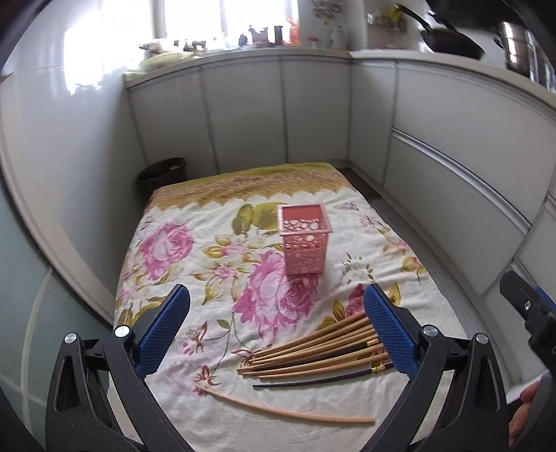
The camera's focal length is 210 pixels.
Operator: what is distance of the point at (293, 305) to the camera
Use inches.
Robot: 12.7 in.
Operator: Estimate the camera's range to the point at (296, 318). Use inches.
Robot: 12.0 in.
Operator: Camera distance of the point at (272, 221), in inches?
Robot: 19.2 in.
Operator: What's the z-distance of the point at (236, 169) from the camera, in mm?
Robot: 1179 mm.
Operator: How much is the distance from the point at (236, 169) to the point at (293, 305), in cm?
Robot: 100.2 cm.
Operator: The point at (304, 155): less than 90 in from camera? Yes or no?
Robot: Yes.
